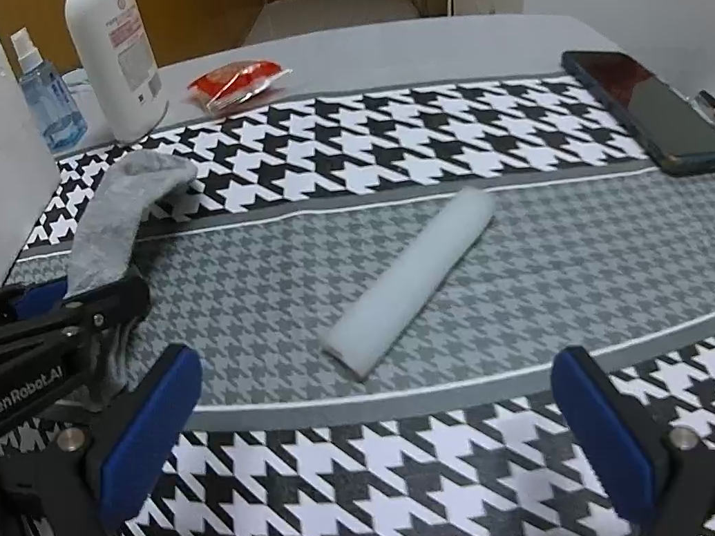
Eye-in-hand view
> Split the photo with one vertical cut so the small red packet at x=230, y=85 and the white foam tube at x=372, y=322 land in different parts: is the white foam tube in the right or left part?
Right
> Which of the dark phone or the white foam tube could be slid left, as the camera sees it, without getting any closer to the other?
The white foam tube
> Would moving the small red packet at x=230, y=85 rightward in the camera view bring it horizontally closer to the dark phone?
Yes
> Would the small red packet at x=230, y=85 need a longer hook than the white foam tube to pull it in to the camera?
Yes
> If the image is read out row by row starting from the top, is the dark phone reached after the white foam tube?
No
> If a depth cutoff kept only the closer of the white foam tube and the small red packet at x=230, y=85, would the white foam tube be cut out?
No
